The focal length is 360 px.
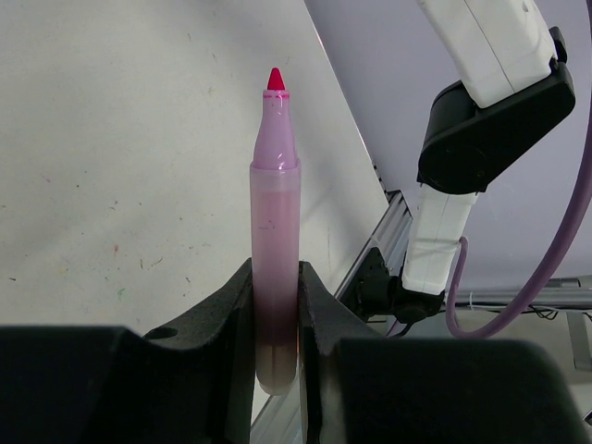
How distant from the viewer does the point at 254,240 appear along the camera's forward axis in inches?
4.24

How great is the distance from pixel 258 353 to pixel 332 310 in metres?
0.040

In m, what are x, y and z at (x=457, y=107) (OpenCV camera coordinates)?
(0.140, -0.100, 0.309)

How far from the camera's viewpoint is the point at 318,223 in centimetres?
55.7

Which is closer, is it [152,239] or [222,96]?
[152,239]

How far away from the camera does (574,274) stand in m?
0.716

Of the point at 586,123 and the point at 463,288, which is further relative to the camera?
the point at 463,288

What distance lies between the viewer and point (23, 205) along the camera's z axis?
0.273 metres

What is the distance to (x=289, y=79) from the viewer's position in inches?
21.81

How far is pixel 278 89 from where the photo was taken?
3.87 inches

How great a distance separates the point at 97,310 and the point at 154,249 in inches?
2.91

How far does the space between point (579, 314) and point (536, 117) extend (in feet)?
2.222

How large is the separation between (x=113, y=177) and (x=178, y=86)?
134mm

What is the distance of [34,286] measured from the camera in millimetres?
271

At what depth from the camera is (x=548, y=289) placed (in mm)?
731

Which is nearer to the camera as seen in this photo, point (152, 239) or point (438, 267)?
point (152, 239)

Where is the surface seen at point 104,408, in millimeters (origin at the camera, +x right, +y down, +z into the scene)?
(-17, 16, 32)
